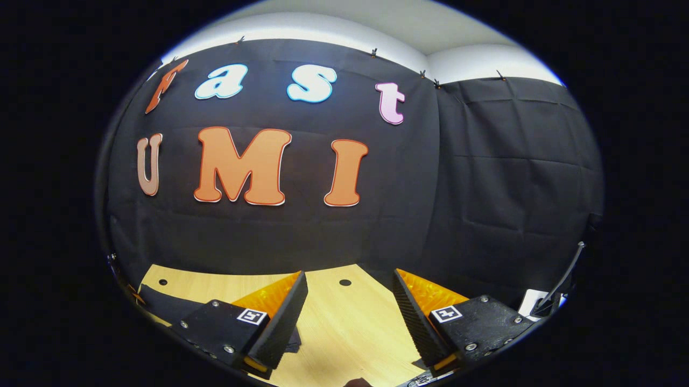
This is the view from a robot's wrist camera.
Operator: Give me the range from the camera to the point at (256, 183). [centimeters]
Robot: 52.0
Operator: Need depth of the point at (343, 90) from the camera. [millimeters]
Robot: 563
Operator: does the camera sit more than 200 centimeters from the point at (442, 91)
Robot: No.
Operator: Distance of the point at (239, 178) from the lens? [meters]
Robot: 0.490
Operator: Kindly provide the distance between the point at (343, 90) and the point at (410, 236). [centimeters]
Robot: 89.7
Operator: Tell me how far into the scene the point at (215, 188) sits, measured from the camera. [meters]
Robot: 0.459
